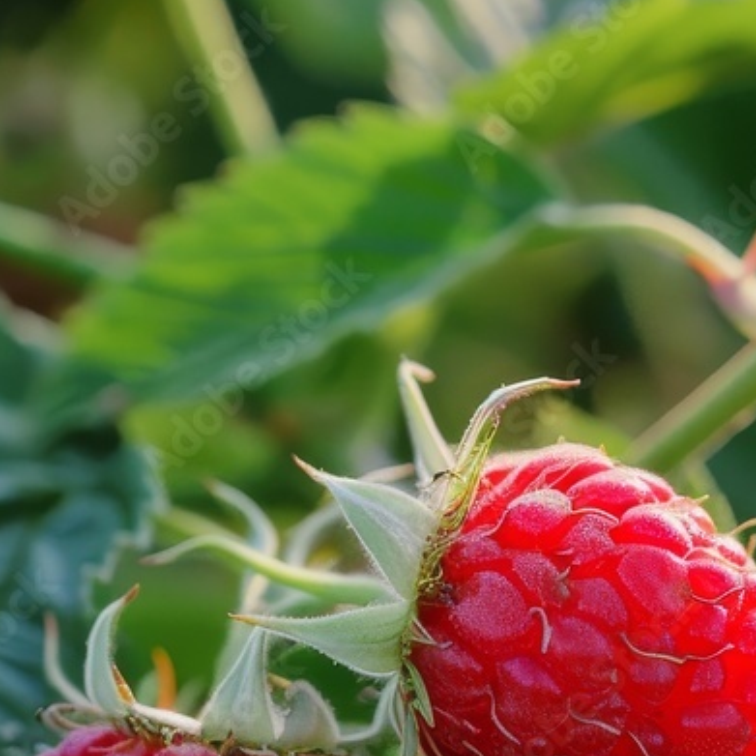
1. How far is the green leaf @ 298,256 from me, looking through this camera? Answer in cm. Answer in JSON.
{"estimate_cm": 17.1}
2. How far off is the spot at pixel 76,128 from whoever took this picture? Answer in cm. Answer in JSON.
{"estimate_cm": 23.6}
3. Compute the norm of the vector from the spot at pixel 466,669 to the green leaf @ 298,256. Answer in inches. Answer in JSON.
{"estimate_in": 1.8}
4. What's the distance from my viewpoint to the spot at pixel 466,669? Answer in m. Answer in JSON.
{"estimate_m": 0.134}
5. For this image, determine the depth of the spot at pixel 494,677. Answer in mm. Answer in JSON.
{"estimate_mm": 134}
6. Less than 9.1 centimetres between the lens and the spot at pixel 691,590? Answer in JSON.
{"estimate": false}
